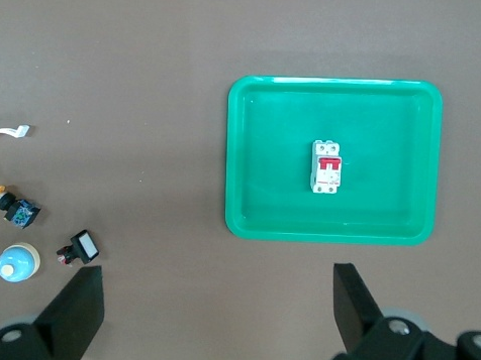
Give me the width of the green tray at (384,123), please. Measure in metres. about 0.332 m
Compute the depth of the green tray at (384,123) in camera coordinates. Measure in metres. about 0.633 m
